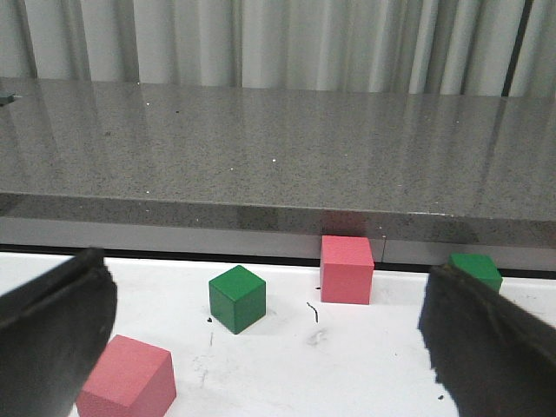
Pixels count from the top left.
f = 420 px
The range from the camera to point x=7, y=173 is 63.4 centimeters.
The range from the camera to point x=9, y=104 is 95.2 centimeters.
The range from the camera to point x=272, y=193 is 58.4 centimeters.
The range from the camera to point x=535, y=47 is 104.2 centimeters.
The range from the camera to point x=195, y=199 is 56.7 centimeters.
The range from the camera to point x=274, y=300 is 53.2 centimeters.
